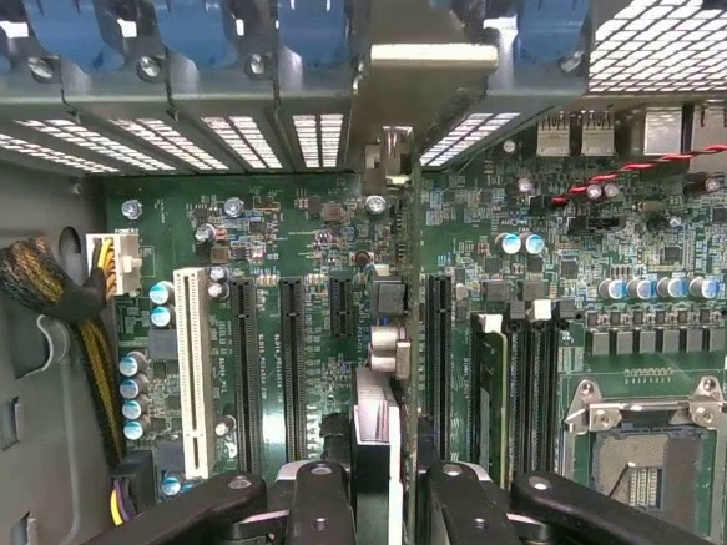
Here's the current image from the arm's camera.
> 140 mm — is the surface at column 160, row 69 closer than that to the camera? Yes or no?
Yes.
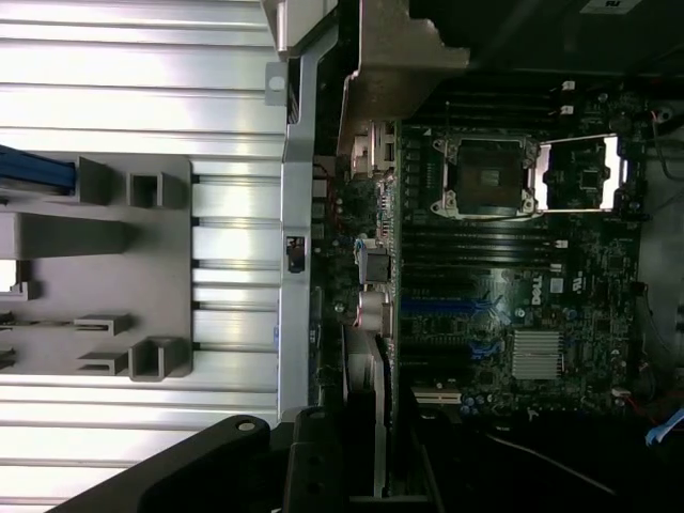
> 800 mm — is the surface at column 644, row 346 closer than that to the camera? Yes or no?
Yes.
